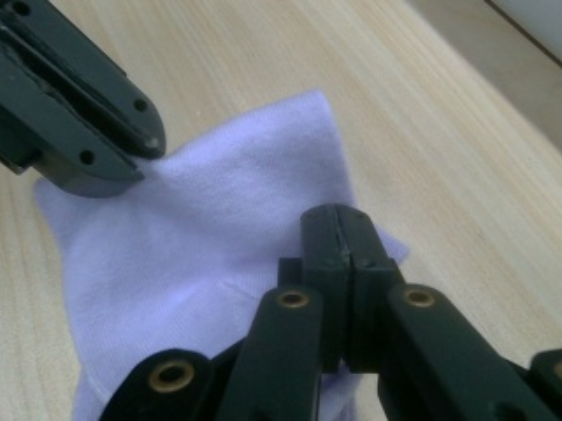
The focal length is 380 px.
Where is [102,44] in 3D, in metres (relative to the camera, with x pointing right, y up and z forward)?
(-0.077, 0.072, 0.167)

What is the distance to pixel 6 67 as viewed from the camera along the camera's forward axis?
0.255ft

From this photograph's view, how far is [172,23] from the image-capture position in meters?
0.170

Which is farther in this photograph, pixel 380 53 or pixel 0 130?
pixel 380 53

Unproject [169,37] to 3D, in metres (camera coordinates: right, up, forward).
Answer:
(-0.048, 0.075, 0.167)

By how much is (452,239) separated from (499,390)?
0.285ft

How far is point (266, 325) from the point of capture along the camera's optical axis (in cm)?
5.7

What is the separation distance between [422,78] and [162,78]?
106 mm

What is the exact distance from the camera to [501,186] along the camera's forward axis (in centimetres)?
13.1

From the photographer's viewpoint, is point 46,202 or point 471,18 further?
point 471,18

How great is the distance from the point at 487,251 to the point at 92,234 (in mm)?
121

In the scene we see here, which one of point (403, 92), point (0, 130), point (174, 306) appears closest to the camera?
point (0, 130)

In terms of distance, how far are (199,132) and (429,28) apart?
0.109 meters

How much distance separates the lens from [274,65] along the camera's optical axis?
15.8 cm

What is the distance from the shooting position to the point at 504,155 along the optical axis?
0.136m

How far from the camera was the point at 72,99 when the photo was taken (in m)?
0.090

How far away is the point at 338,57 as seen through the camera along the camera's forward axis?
15.9 centimetres

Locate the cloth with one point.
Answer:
(188, 228)
